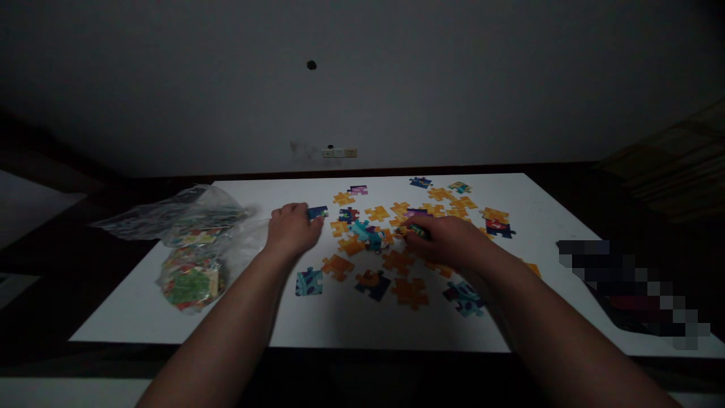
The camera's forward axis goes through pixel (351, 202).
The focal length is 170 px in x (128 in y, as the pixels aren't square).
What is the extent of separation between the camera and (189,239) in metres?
0.325

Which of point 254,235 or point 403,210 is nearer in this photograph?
point 254,235

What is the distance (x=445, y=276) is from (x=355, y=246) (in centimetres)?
16.7

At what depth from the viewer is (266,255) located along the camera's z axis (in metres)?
0.276

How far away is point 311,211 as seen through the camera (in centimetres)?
42.3

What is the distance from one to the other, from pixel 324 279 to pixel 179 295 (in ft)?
0.733

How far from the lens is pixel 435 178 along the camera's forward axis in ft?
1.571

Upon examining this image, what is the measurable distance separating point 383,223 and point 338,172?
3.737 ft

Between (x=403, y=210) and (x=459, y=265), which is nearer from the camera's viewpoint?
(x=459, y=265)

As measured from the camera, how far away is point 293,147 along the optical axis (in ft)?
4.070

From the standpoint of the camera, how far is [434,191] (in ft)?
1.464

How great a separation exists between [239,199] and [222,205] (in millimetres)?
147

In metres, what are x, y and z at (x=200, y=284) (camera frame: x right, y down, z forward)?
(-0.240, 0.173, 0.278)

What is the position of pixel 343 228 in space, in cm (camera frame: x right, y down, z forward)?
(-1.6, 7.6, 37.5)

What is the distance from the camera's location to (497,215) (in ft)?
1.247

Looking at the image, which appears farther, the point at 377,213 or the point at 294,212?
the point at 377,213

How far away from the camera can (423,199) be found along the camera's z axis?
426 mm

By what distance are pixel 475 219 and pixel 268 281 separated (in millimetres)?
419

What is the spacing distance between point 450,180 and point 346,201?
11.43 inches

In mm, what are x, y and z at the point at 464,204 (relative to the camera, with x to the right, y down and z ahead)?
(267, 9, 411)

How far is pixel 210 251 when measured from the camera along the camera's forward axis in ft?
1.051
